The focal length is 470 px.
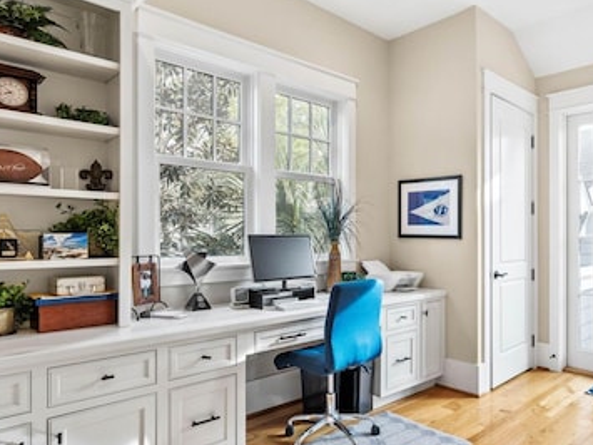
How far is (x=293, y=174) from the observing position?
3.61m

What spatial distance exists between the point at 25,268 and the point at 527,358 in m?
3.73

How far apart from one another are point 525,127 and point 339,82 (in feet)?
5.54

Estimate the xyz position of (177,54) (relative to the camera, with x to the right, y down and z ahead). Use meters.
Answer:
(-0.69, -1.02, 3.09)

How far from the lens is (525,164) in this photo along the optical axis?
390 centimetres

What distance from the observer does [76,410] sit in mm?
2085

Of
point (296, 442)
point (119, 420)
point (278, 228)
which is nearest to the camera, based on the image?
point (119, 420)

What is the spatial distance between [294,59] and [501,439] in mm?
2925

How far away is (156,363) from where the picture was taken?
2278 millimetres

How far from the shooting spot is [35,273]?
2.54 metres

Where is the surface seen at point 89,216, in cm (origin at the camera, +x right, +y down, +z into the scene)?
(-100, -2, 254)

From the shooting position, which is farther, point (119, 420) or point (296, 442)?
point (296, 442)

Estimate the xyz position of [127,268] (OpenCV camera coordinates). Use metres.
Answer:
(-0.80, 0.23, 2.45)

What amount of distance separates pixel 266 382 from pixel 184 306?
822 mm

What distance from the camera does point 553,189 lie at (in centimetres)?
389

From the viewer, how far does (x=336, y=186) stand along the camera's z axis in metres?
3.83

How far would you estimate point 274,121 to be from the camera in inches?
136

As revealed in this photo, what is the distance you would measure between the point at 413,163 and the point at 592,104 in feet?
5.26

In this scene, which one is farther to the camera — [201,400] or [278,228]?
[278,228]

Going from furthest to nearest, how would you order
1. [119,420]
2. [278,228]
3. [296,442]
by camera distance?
[278,228] > [296,442] > [119,420]

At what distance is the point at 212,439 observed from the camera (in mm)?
2435

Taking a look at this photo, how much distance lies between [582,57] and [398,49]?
1.57 metres
